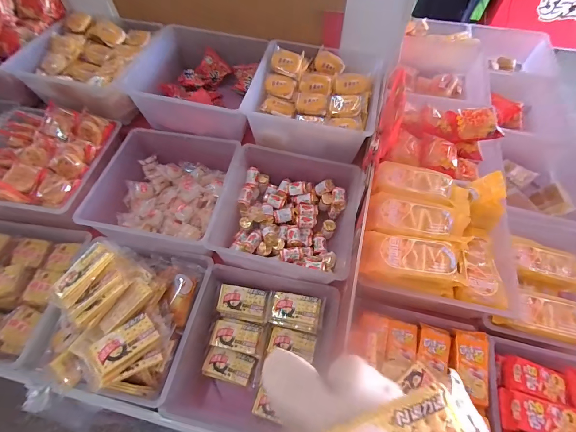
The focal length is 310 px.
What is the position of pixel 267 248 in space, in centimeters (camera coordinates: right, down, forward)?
(-4.7, 7.5, 70.3)

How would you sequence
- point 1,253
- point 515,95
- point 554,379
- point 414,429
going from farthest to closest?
point 515,95
point 1,253
point 554,379
point 414,429

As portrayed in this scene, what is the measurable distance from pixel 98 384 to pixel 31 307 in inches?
11.22

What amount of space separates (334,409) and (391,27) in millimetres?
759

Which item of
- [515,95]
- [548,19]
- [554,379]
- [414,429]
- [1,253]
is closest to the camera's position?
[414,429]

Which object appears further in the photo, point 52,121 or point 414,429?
point 52,121

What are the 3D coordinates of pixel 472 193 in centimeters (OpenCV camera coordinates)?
(40.1, -5.0, 66.4)

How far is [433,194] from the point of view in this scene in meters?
0.62

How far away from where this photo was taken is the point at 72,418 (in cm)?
67.3

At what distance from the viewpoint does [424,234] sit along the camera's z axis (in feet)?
1.91

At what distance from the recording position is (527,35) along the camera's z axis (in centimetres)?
111.9

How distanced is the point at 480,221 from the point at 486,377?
304mm

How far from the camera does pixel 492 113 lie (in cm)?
75.5

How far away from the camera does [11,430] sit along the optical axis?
1.00 m

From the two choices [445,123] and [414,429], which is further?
[445,123]

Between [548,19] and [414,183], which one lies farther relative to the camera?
[548,19]

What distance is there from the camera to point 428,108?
2.695 feet

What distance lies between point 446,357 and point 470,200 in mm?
325

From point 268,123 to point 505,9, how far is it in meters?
1.93

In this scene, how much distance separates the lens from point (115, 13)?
796 mm

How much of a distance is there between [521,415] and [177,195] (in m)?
0.79

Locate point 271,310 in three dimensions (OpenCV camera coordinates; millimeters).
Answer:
(-38, 215, 701)

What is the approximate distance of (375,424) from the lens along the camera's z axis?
0.23 metres
